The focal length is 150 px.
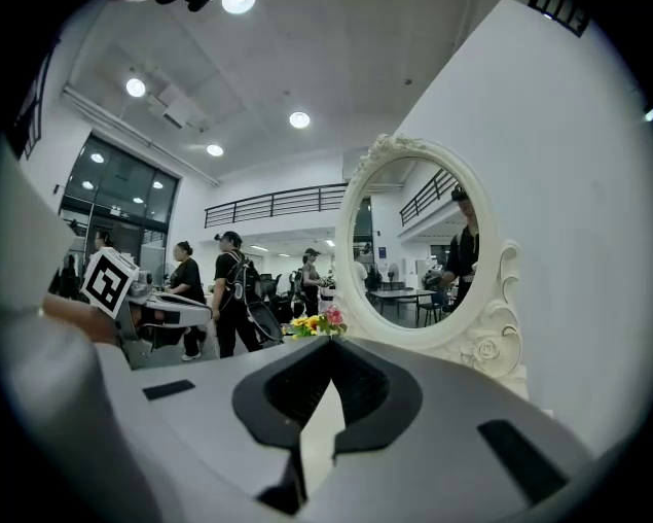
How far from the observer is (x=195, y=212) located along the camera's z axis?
454.3 cm

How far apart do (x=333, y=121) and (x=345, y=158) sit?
1.17 metres

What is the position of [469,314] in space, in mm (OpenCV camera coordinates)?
(329, 124, 272)

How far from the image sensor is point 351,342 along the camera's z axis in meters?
0.09

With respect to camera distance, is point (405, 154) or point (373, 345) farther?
point (405, 154)

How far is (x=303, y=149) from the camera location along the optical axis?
13.782 ft

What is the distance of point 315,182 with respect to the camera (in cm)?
422.0

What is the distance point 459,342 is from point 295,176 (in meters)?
5.12

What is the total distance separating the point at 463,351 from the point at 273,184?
17.605 ft

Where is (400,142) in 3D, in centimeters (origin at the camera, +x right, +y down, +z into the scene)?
(23.5, -38.0, 39.5)

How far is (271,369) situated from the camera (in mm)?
62

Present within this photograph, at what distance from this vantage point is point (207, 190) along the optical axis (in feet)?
16.30

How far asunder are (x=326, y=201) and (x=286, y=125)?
2.51 meters

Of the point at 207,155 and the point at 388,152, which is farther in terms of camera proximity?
the point at 207,155

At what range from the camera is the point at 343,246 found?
635 mm

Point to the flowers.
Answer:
(318, 324)

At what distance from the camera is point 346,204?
618 millimetres

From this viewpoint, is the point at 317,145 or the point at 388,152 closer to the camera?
the point at 388,152
